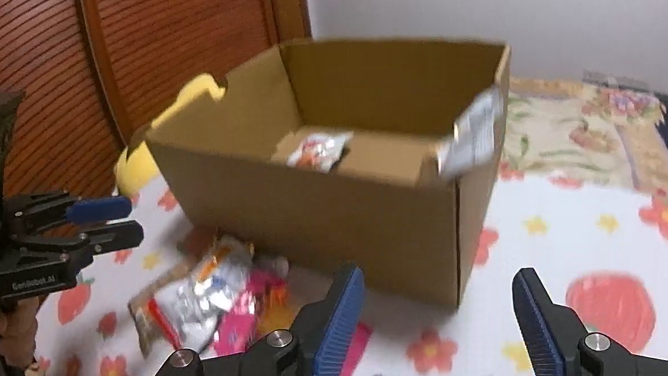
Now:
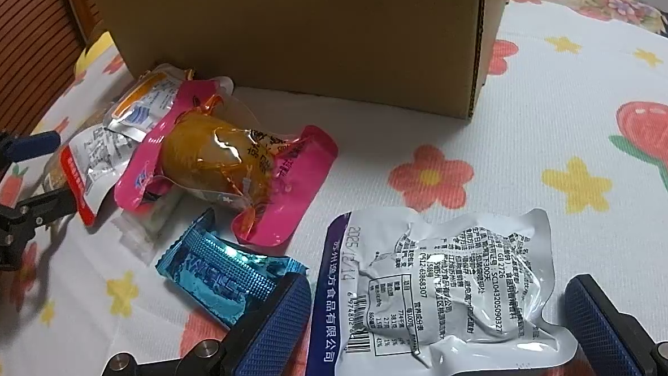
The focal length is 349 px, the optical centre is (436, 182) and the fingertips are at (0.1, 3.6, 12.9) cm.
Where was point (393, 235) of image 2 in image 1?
out of view
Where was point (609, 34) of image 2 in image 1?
[577, 204]
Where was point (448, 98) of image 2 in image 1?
[442, 297]
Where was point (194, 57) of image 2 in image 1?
[251, 235]
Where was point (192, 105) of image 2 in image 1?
[265, 288]
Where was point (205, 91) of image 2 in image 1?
[272, 275]
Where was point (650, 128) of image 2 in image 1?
[592, 299]
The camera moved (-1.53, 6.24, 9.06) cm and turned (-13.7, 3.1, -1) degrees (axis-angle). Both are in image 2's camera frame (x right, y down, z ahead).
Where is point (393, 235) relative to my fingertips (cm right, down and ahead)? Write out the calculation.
In image 1: out of view, so can't triangulate
Depth ≈ 11.7 cm
Right of the camera = (x - centre x) × depth / focal length = (393 - 436) × 11.7 / 349 = -1.4 cm
Down from the camera = (y - centre y) × depth / focal length = (235 - 182) × 11.7 / 349 = 1.8 cm
From the fingertips = (right, down, depth) - fingertips = (-1.4, 1.8, 11.7) - (0.1, 3.6, 12.9) = (-1.5, -1.8, -1.2) cm
Between the fingers? no
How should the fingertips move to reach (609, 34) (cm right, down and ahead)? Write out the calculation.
In image 1: (577, 204)
Lens distortion: too large to triangulate
Depth ≈ 23.5 cm
Right of the camera ≈ 13.8 cm
Down from the camera ≈ -11.8 cm
From the fingertips = (right, down, depth) - fingertips = (13.8, -11.8, 23.5) - (0.1, 3.6, 12.9) = (13.7, -15.4, 10.6) cm
Between the fingers? no
